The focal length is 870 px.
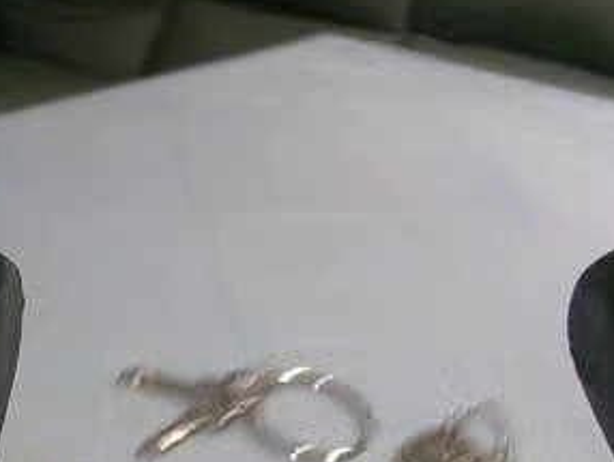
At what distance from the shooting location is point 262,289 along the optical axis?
0.36 m

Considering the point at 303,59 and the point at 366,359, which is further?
the point at 303,59

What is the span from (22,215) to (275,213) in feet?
0.42

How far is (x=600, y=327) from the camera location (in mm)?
99

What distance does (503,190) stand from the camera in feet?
1.81

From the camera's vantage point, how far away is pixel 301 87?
0.71 m

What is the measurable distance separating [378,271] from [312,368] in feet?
0.33

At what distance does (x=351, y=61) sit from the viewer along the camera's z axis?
2.723 feet

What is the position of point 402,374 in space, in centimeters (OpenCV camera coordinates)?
(3.3, 5.2, 31.9)

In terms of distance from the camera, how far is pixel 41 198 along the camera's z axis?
408 millimetres

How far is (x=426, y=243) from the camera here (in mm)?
446

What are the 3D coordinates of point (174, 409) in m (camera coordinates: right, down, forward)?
(-0.042, 0.056, 0.274)

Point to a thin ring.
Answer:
[252, 402]

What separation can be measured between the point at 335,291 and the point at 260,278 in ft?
0.11

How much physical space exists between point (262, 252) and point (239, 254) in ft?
0.04

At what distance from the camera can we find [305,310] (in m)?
0.35
